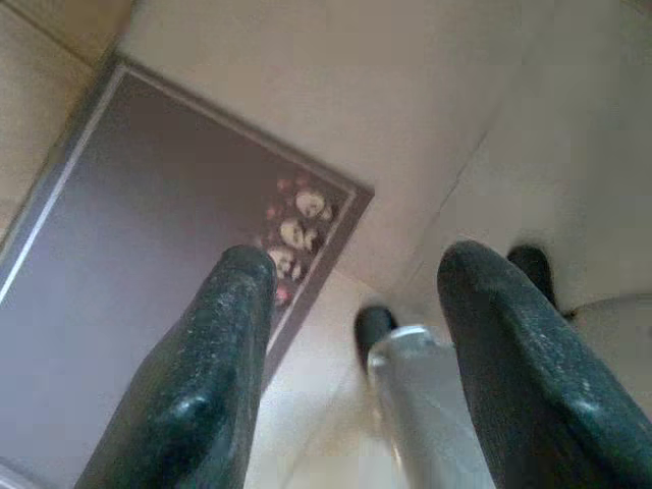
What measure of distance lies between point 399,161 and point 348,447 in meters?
0.444

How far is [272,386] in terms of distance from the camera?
633 mm

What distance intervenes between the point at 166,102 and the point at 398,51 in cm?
35.9

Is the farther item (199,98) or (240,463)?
(199,98)

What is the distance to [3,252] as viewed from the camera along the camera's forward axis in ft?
2.061

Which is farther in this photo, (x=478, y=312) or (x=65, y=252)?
(x=65, y=252)

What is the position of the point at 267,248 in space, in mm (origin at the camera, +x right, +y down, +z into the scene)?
(-91, 7, 624)

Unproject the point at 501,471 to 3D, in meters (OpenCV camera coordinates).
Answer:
(0.029, 0.038, 0.069)

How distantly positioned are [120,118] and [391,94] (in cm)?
41.4

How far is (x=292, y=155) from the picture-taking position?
2.034 feet

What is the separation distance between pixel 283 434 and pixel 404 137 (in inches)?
19.35

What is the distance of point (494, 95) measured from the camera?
613 millimetres

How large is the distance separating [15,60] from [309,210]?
1.314ft

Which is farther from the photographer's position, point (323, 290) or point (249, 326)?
point (323, 290)

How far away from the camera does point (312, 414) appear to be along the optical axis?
63.1 centimetres

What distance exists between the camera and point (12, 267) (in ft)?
2.107

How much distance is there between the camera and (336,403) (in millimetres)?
630

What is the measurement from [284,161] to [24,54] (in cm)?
33.9

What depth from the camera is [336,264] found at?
62.6 cm

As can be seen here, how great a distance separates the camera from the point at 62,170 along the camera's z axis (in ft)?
2.073

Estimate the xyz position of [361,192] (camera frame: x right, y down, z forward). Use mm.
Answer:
(51, -77, 622)
